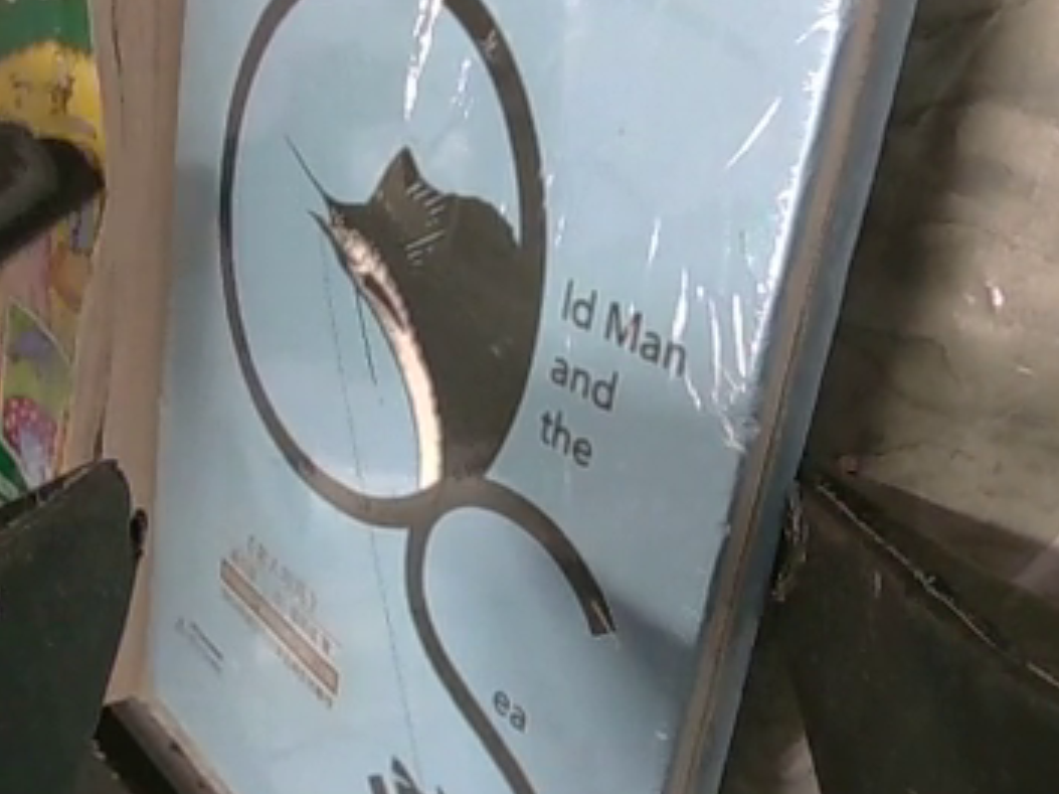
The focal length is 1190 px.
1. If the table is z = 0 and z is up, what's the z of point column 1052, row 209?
~0.000 m.
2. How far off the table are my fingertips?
~0.032 m.
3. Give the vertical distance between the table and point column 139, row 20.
~0.018 m.
